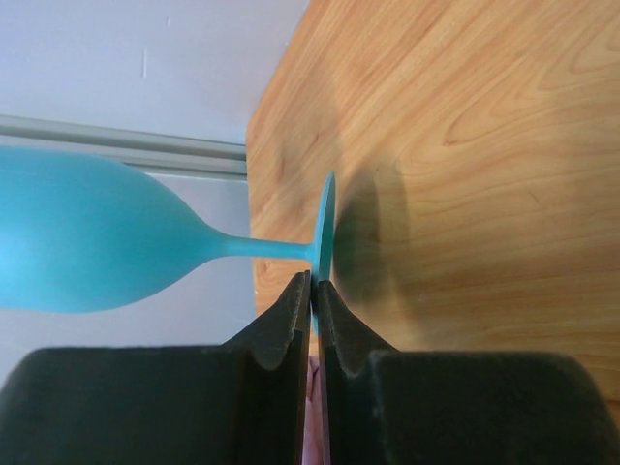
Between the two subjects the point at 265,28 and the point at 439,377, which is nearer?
the point at 439,377

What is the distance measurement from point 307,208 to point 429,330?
127mm

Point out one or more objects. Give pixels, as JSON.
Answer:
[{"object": "teal glass", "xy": [97, 242]}]

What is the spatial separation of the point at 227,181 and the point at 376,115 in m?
0.286

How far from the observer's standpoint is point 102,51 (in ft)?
0.895

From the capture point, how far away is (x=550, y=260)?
0.099 metres

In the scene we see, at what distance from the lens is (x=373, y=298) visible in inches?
6.86

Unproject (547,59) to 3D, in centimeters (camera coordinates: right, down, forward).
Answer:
(6.3, -4.8, 10.1)

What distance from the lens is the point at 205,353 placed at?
0.111 feet

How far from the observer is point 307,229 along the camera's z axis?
0.802 feet

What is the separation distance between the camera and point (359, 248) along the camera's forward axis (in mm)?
186

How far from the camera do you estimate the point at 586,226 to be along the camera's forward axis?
0.091m

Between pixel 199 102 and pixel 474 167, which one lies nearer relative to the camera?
pixel 474 167

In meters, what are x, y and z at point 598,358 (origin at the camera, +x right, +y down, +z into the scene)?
(0.067, 0.029, 0.088)

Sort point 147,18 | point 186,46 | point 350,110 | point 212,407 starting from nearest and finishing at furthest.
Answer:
1. point 212,407
2. point 350,110
3. point 147,18
4. point 186,46

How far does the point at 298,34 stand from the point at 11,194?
20.7 centimetres

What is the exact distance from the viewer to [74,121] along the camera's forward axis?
0.350 m

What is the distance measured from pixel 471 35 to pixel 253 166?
26.1 centimetres
